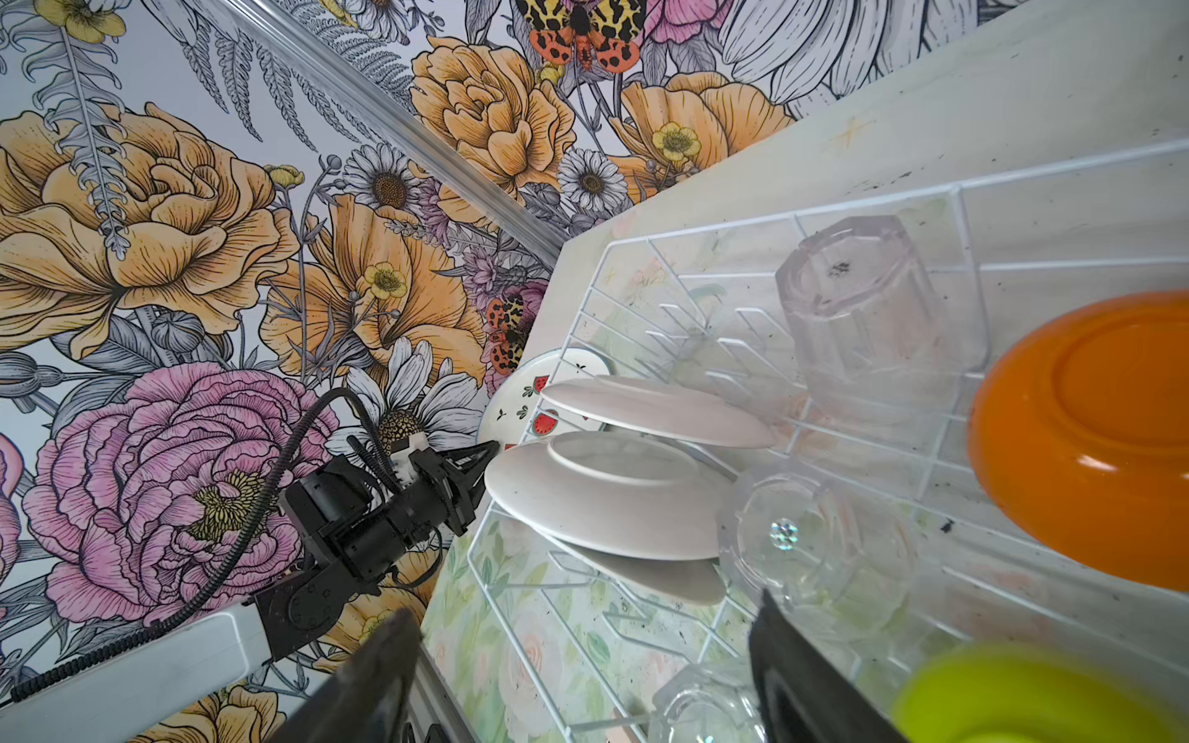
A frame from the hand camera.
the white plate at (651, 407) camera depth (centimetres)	26.2
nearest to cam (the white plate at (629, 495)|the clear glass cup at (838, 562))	clear glass cup
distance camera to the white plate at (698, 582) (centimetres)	25.1
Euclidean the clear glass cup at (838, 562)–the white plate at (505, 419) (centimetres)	59.2
